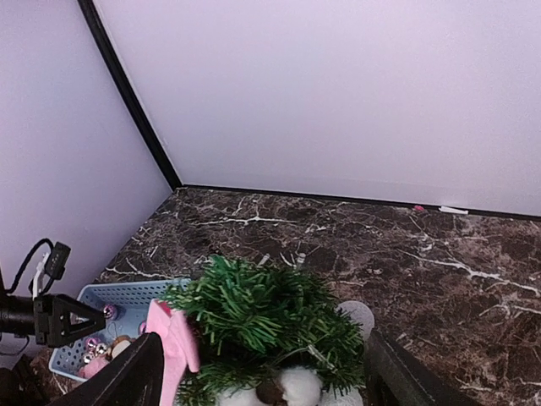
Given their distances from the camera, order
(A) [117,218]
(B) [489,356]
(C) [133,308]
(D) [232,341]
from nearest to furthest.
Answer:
1. (D) [232,341]
2. (B) [489,356]
3. (C) [133,308]
4. (A) [117,218]

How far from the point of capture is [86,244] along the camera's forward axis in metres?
0.697

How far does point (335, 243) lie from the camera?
54.6 centimetres

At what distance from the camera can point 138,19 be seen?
57.4 cm

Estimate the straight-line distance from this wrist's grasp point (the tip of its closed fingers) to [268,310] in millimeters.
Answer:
69

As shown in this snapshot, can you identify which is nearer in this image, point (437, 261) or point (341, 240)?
point (437, 261)

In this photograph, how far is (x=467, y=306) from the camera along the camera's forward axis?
13.90 inches

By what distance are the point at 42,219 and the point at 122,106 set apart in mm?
399

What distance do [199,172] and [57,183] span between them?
1.384ft

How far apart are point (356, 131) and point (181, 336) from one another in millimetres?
501

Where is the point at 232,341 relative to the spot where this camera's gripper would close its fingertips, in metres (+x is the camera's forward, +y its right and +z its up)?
(0.078, -0.020, -0.037)

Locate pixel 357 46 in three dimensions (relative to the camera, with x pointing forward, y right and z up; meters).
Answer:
(0.428, 0.164, 0.270)

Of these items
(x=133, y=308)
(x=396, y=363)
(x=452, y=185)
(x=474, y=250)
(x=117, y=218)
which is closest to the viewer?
(x=396, y=363)

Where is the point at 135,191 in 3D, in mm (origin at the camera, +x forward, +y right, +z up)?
(834, -391, 37)

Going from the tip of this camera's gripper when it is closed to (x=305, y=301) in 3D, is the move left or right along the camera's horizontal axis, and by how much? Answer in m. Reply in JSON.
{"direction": "right", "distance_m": 0.028}

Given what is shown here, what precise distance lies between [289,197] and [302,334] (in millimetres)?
539

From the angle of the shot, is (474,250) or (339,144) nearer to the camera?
(474,250)

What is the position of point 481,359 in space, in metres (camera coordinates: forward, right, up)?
(0.284, 0.307, -0.219)

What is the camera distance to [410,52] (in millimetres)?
390

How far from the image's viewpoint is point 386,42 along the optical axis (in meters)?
0.399

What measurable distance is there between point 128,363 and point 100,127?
803mm

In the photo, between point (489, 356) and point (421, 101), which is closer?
point (489, 356)

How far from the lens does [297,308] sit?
0.171 metres

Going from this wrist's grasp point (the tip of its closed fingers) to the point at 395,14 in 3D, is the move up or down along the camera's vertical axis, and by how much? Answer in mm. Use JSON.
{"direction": "up", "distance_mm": 352}

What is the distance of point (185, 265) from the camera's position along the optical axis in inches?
24.51

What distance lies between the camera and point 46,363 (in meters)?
0.481

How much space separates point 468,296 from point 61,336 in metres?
0.596
